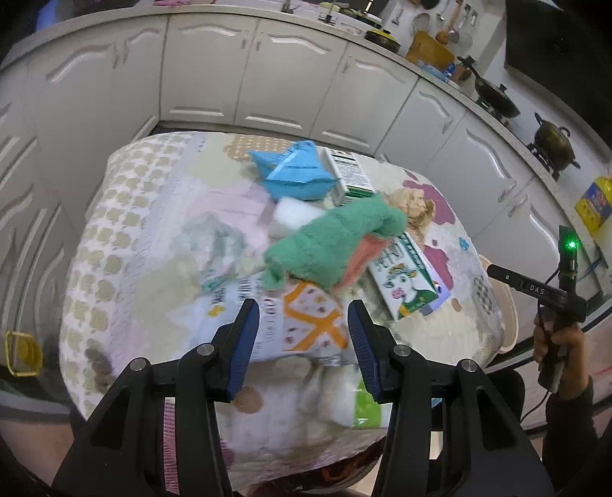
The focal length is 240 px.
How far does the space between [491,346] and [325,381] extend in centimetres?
27.5

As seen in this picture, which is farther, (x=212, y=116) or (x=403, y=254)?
(x=212, y=116)

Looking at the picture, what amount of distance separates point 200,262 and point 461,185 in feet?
3.338

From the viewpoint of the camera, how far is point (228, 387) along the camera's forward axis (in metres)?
0.063

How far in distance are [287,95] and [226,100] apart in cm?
33.1

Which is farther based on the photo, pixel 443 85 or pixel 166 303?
pixel 443 85

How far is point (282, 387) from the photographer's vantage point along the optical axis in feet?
0.510

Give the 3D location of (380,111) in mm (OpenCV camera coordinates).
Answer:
(460, -826, 1177)

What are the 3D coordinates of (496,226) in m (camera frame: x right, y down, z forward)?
(0.702, -0.084, 0.638)

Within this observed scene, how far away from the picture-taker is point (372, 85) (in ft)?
3.380

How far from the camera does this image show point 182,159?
0.848 ft

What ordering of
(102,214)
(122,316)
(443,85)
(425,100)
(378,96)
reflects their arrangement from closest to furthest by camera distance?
(122,316) < (102,214) < (443,85) < (425,100) < (378,96)

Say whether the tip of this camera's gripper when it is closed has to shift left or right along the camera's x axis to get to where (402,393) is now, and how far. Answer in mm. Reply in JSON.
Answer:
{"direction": "right", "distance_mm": 30}

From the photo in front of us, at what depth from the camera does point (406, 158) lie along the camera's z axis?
1151 millimetres

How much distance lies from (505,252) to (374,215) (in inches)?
30.43

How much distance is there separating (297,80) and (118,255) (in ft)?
4.002

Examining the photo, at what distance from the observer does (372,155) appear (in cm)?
145.1

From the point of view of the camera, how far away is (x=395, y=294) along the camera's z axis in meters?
0.205

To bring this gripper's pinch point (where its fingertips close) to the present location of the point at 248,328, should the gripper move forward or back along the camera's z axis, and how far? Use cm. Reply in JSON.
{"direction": "back", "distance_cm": 3.4}

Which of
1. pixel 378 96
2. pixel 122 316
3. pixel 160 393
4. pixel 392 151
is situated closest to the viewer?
pixel 160 393

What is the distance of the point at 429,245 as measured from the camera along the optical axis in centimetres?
31.5

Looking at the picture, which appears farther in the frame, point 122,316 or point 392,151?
point 392,151

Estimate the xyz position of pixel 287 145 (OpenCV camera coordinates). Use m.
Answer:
(-0.025, -0.164, 0.343)

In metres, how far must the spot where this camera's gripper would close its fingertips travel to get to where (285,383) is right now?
0.073

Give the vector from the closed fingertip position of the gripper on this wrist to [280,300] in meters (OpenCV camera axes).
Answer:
(-0.016, 0.003, 0.043)

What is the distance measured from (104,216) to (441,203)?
548mm

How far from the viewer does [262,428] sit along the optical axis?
132 mm
